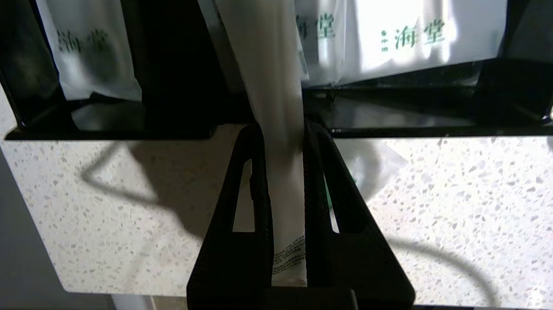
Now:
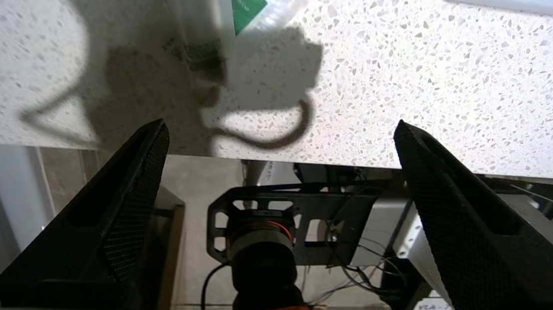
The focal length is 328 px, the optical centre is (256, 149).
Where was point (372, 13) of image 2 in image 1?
[472, 175]
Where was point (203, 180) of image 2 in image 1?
hidden
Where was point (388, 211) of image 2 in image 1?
hidden
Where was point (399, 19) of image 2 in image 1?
[505, 178]
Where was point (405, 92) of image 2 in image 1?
[518, 240]
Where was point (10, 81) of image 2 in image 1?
[125, 249]
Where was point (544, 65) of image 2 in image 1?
out of view
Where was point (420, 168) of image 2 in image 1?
on the gripper
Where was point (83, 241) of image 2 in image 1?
on the gripper
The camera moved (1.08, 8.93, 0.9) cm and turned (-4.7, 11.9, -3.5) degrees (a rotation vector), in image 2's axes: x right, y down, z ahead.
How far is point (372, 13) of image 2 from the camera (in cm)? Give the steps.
In image 1: (472, 175)
Lens distortion: small
With the camera's turn undone = (472, 175) rotated by (4.7, -11.9, 3.5) degrees = (383, 156)
Shift in y = 156 - 13 = 143 px
Pixels from centre = 156 - 149 = 7 px
Depth = (focal length * move down - pixels from centre * move ahead) / shift = (328 * 8.93 - 7 * 0.9) / 143 = (2929.04 - 6.3) / 143 = 2922.74 / 143 = 20.4 cm
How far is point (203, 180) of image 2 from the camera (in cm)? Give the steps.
In image 1: hidden, so can't triangulate
Estimated depth: about 137.5 cm
